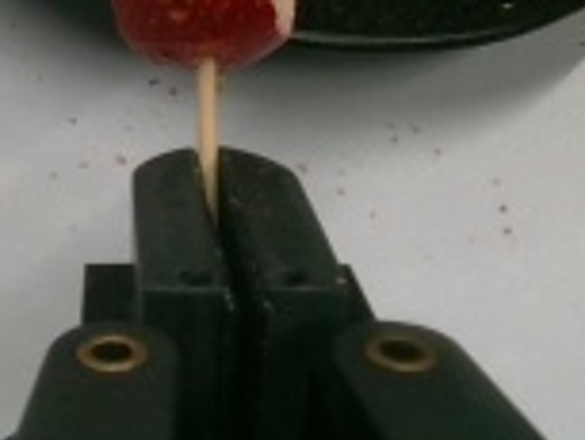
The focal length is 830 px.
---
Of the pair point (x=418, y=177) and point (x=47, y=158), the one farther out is point (x=418, y=177).
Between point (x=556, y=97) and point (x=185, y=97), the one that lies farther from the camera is point (x=556, y=97).
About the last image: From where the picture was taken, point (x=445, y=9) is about 7 inches away.
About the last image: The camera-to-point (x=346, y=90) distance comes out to 7 inches.
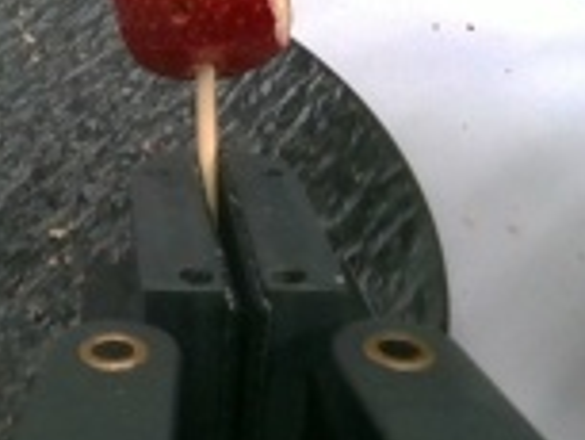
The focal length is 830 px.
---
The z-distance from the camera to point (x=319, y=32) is 12 inches.
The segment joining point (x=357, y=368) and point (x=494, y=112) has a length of 9 inches.
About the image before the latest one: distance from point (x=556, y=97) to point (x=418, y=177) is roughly 2 inches
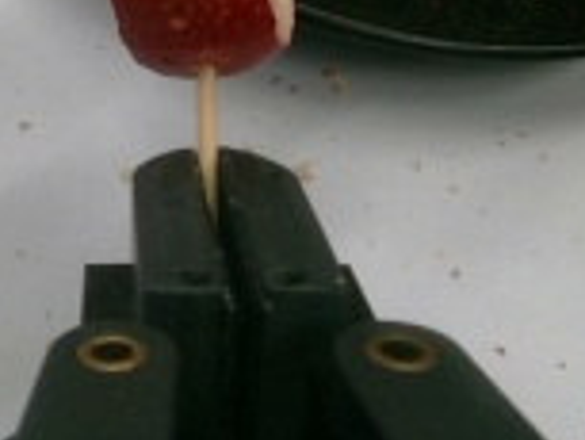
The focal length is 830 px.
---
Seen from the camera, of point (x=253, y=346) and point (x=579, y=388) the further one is point (x=579, y=388).
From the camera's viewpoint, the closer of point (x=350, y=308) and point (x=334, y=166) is point (x=350, y=308).
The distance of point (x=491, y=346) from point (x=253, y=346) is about 4 inches.
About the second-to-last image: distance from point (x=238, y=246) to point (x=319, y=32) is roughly 9 inches
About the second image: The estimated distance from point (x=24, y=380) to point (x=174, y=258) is 4 inches.
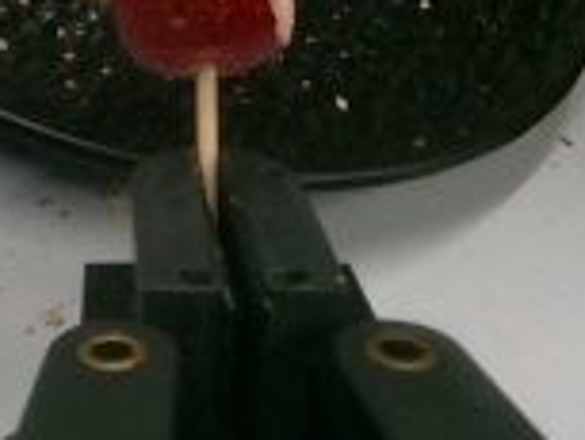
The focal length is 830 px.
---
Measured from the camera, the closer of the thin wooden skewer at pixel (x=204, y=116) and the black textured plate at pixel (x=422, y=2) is the thin wooden skewer.
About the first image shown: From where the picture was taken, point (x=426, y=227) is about 7 inches away.
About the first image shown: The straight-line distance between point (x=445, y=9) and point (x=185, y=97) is 2 inches.
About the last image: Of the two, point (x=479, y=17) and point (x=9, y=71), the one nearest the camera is point (x=9, y=71).
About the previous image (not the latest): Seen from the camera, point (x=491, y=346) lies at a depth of 7 inches.
